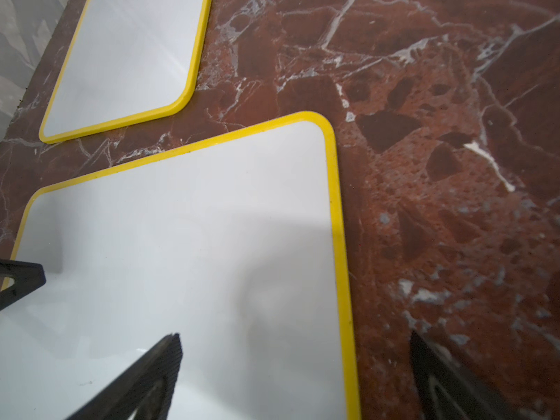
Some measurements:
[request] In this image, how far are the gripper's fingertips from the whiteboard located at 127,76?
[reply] The gap is 10.5in.
